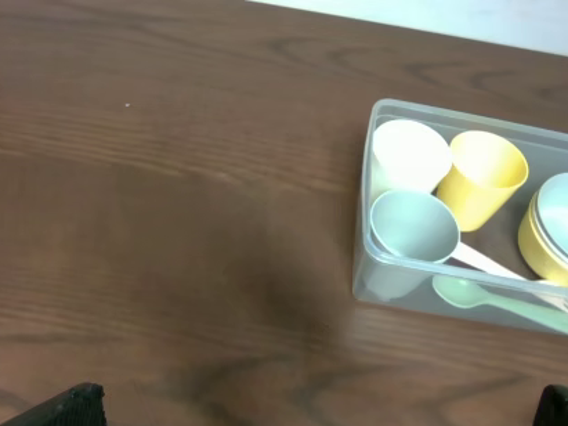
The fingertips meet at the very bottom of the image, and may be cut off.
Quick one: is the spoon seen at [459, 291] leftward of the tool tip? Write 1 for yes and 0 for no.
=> 0
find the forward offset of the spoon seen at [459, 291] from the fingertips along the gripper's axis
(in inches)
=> 9.9 inches.
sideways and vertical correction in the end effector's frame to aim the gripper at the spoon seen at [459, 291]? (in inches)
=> 4.8 inches right, then 4.9 inches down.
